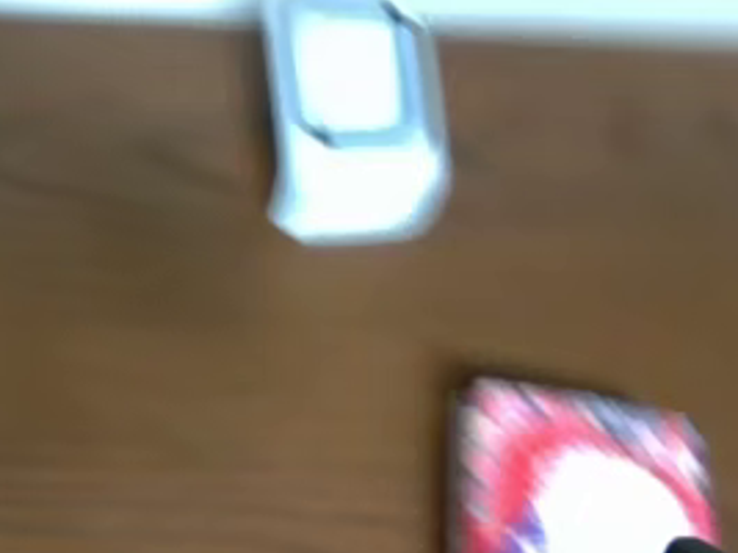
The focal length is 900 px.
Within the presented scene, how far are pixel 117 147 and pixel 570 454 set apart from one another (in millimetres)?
300

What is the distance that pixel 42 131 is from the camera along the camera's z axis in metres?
0.50

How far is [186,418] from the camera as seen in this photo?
0.46 m

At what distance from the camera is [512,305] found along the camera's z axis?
56.5 cm

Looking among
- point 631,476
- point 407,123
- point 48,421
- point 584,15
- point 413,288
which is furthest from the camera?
point 584,15

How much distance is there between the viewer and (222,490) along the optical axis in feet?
1.48

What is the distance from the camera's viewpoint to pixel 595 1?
2.186 feet

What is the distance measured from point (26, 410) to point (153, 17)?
0.889ft

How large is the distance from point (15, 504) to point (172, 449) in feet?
0.27

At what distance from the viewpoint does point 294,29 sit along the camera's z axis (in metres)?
0.48

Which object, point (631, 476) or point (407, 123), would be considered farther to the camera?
point (407, 123)

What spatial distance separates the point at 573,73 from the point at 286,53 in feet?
0.89

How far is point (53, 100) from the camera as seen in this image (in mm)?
511

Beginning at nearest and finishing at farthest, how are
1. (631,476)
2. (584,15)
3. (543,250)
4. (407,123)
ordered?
(631,476) → (407,123) → (543,250) → (584,15)

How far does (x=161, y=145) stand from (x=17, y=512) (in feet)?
0.75

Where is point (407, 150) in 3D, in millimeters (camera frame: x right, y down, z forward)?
(19, -69, 502)

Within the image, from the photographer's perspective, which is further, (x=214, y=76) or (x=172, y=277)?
(x=214, y=76)

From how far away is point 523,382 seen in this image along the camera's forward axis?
0.54 meters

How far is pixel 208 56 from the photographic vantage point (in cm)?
56.5

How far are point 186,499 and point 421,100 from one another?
0.25 m

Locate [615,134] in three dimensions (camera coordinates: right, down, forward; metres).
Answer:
(0.169, -0.100, 0.660)

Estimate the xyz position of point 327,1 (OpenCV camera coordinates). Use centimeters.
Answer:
(-2.5, -15.3, 49.9)

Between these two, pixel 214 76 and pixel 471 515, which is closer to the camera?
pixel 471 515
